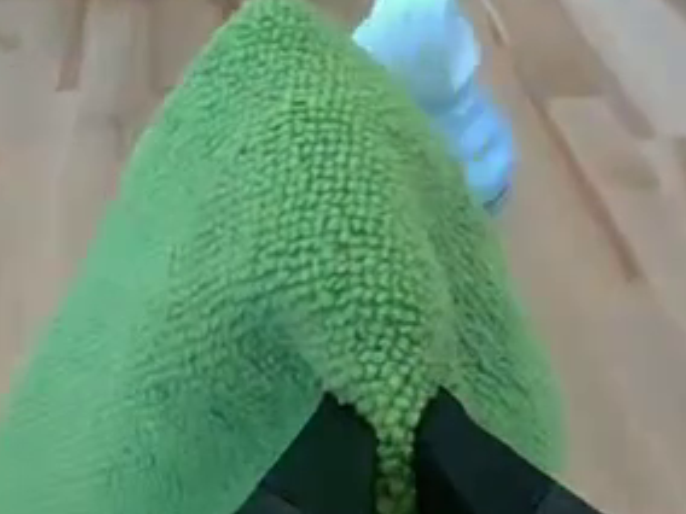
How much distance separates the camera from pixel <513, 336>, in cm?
12.1 centimeters
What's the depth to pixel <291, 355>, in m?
0.097 meters
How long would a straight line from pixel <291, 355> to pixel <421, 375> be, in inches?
0.6 inches
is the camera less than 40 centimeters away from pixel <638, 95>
no
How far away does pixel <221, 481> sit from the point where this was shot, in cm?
10.6 centimeters
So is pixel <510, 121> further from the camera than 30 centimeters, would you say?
yes
